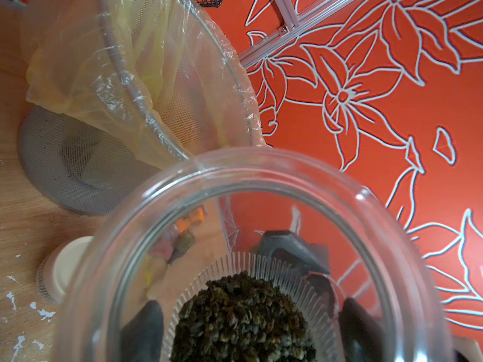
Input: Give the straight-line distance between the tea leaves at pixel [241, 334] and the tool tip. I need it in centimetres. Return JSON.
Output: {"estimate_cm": 2}
